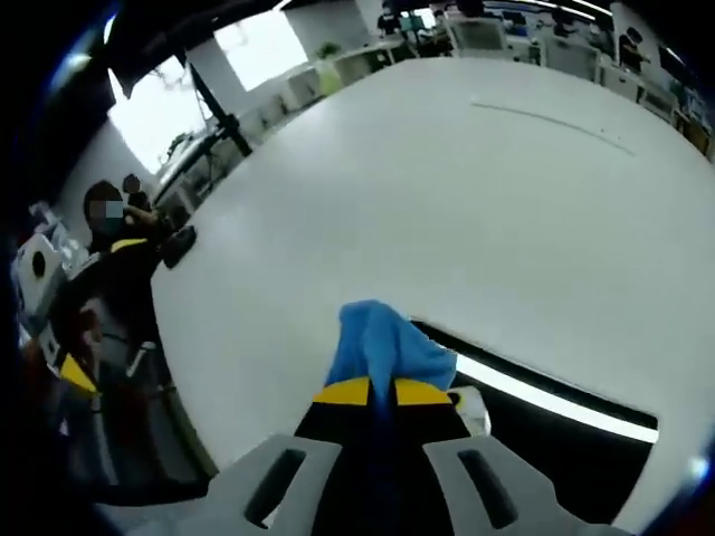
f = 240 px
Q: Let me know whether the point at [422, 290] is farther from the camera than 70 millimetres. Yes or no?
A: Yes.
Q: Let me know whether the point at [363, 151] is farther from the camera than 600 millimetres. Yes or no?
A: No.
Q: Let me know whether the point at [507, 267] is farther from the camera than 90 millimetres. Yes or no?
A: Yes.
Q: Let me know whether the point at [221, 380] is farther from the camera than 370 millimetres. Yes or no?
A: No.
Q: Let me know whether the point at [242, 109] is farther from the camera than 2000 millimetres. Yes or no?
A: Yes.
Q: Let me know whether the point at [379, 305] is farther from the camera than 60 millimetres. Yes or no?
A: Yes.
